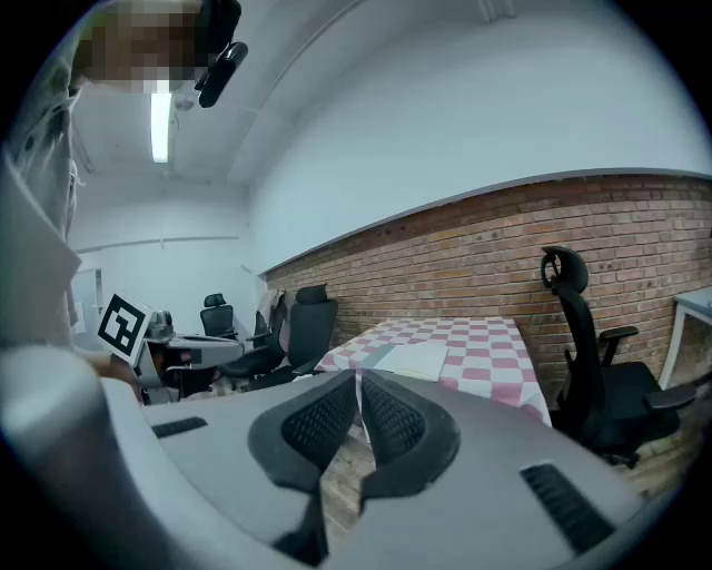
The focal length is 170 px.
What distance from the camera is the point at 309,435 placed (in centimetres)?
6.1

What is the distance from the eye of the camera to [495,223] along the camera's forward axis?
28.44 inches

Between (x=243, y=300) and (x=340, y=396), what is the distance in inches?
120.43

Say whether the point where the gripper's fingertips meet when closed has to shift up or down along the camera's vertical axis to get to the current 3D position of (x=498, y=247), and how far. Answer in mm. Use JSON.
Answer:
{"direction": "up", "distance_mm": 256}

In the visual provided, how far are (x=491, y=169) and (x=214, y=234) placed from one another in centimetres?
338.0

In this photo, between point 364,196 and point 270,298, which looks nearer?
point 364,196

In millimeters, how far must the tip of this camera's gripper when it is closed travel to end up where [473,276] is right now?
991

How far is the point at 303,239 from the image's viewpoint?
158.5 cm

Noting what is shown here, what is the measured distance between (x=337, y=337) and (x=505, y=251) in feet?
5.030

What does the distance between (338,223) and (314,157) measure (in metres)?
0.780

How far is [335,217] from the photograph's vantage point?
1.272 meters

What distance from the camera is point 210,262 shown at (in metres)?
2.136

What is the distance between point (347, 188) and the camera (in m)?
1.152

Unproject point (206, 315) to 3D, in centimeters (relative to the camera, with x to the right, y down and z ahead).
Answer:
(-215.9, 42.5, 190.1)

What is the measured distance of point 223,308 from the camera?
202.5cm

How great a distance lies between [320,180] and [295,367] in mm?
1621

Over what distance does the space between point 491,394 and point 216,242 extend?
11.140 feet

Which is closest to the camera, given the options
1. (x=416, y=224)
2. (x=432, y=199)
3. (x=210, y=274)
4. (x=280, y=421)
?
(x=280, y=421)

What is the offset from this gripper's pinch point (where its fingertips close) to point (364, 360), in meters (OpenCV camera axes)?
(0.032, 0.245, 0.535)

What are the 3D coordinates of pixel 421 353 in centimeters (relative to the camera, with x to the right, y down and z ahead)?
(24.4, 26.3, 60.5)

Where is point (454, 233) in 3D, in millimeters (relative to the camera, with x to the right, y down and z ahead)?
(559, -305, 876)

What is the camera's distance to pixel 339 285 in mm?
1530

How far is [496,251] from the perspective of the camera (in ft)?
2.438

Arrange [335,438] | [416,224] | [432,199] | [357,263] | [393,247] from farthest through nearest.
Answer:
1. [357,263]
2. [393,247]
3. [416,224]
4. [432,199]
5. [335,438]

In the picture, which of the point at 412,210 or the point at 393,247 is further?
the point at 393,247

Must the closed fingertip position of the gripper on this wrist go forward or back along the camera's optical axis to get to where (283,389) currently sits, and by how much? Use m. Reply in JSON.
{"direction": "back", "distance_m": 0.032}
